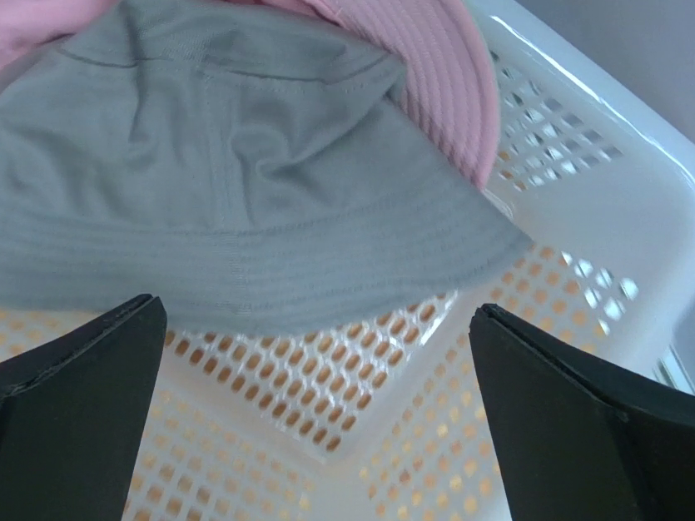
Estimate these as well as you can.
Would the pink hat at (419, 38) be more than 10cm from the camera in this shot?
Yes

is the basket at (657, 189) further away than 30cm from cam
No

What depth does the camera see the spot at (29, 12) at in cm?
Measured from the camera, the spot at (29, 12) is 21.8cm away.

depth from camera for the spot at (311, 470)
(in cm)
The range from the camera to the spot at (311, 470) is 31.2cm.

Depth to the spot at (152, 414), please. (in cm)
From the viewpoint of this photo, the spot at (152, 414) is 27.3cm away.

Is the spot at (295, 359) at a shallower depth than the spot at (466, 114)?
No

Which is more close to camera, the spot at (562, 80) or the spot at (220, 341)?
For the spot at (562, 80) versus the spot at (220, 341), closer to the camera is the spot at (562, 80).

Please estimate how far the basket at (657, 189) lies from the pink hat at (419, 38). (in cm)
Going straight from the basket at (657, 189) to the pink hat at (419, 38) covers 11.1cm.

